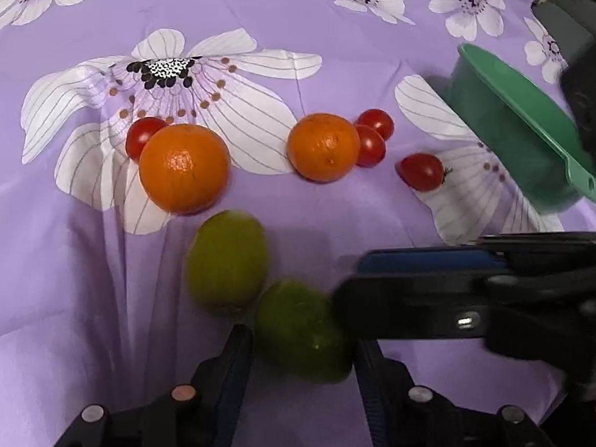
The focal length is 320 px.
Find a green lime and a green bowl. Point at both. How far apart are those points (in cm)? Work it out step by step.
Green lime: at (301, 336), depth ~ 10.7 cm
Green bowl: at (512, 124), depth ~ 18.9 cm
Difference in the image plane ~ 20.4 cm
Depth difference = 18.9 - 10.7 = 8.2 cm
Distance = sqrt(difference in the image plane**2 + depth difference**2) = sqrt(20.4**2 + 8.2**2) = 22.0 cm
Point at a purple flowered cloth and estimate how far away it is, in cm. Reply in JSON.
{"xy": [50, 305], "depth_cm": 8.5}
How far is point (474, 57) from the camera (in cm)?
26.4
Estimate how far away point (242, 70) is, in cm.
19.1
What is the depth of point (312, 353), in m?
0.106
